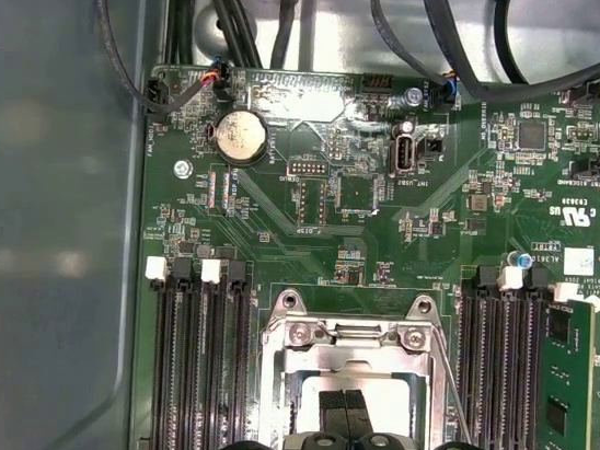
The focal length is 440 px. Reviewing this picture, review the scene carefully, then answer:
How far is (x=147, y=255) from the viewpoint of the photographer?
18.0cm

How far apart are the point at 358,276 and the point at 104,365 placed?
10.2 centimetres

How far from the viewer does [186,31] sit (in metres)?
0.20

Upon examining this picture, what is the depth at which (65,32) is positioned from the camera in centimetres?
12.7

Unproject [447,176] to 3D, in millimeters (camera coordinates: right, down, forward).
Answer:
(62, -20, 181)

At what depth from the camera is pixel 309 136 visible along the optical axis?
0.18m

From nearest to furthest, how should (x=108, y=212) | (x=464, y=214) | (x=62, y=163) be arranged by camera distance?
(x=62, y=163)
(x=108, y=212)
(x=464, y=214)

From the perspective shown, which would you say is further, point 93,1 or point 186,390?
point 186,390

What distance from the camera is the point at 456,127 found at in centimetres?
18.2

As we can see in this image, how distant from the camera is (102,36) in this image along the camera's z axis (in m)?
0.15

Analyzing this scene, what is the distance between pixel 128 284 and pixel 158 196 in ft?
0.12

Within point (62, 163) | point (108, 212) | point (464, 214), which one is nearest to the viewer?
point (62, 163)

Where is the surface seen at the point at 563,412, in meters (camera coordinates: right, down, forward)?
(0.098, 0.070, 0.155)

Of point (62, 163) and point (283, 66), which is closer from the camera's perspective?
point (62, 163)

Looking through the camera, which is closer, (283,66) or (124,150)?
(124,150)

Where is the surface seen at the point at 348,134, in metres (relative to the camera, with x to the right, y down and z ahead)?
(0.021, -0.038, 0.182)

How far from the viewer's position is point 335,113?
18.2cm

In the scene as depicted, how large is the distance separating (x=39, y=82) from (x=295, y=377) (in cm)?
13.1

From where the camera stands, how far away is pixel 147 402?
176mm

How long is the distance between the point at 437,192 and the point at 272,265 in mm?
75

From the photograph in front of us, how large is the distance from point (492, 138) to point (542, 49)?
0.180 feet

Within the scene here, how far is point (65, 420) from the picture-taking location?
0.13 meters

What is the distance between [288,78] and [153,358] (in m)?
0.13
